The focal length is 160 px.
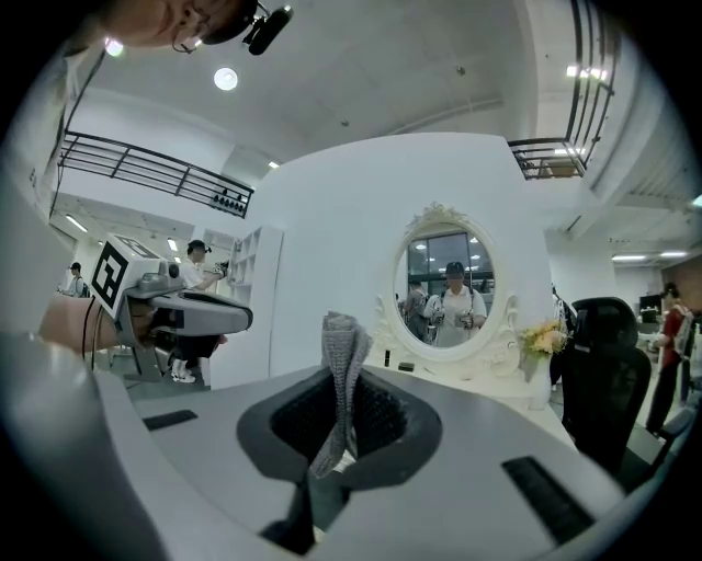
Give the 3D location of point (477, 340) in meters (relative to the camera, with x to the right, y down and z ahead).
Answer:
(0.492, 0.220, 0.520)

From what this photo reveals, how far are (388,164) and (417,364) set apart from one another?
119.8cm

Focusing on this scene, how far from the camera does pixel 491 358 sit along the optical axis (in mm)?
470

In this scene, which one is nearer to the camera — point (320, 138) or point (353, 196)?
point (353, 196)

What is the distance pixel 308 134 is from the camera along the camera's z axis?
3566 millimetres

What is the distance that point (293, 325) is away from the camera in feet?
4.22

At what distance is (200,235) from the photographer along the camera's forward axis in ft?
7.62

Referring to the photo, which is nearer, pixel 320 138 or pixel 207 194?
pixel 207 194

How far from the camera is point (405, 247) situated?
81.0 centimetres

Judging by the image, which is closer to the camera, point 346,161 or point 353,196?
point 353,196

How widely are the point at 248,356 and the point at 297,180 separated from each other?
2.02 m

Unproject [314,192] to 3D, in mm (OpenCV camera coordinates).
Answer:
(-334, -879, 1475)

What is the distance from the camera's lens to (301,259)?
1.37m

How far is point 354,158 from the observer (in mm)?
1211

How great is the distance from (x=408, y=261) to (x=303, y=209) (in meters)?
1.20

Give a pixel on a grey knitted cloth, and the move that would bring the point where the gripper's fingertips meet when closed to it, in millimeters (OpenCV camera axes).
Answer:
(342, 373), offset (3, 3, -12)

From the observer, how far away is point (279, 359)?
53.80 inches

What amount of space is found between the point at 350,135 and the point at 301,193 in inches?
146.31
